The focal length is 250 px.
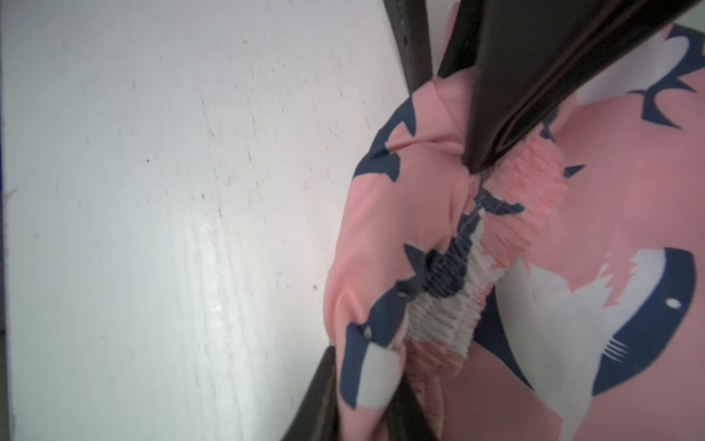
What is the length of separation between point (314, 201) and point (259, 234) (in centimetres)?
2.7

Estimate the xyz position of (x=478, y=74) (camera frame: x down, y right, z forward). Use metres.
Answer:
(-0.034, 0.031, 0.061)

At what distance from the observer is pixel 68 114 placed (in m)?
0.11

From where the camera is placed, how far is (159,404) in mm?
90

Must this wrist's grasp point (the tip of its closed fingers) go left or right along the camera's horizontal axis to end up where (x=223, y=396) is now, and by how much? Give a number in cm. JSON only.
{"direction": "left", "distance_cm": 4.9}

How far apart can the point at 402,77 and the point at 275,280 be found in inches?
4.46

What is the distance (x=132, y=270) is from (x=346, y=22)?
148 mm

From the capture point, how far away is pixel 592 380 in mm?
108

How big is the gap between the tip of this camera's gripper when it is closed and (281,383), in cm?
3.0

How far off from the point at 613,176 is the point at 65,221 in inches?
9.39

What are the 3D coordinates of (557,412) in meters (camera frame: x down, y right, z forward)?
(0.077, 0.088, 0.105)

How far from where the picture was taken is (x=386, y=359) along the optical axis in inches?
2.49

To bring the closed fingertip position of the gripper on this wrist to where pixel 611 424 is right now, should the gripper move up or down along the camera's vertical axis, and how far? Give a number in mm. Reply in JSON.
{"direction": "down", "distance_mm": 31}

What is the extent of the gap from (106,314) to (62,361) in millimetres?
19

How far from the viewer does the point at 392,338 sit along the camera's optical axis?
0.213ft

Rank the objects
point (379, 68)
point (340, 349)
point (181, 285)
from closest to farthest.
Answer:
point (340, 349) < point (181, 285) < point (379, 68)

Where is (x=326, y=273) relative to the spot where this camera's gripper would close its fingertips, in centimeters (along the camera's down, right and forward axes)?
(-2.9, -1.2, 1.1)

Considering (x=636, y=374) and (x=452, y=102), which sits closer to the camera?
(x=452, y=102)

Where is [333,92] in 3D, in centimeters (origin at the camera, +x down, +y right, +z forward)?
(-5.9, -0.9, 12.4)

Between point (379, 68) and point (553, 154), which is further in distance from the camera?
point (379, 68)

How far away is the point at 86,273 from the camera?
0.314 ft

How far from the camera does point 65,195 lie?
0.330 ft

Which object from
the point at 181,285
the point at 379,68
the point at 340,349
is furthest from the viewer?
the point at 379,68

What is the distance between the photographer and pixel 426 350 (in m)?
0.09

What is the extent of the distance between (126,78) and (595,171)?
0.22 metres

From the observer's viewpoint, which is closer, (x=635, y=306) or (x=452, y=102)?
(x=452, y=102)

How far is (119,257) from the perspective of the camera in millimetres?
98
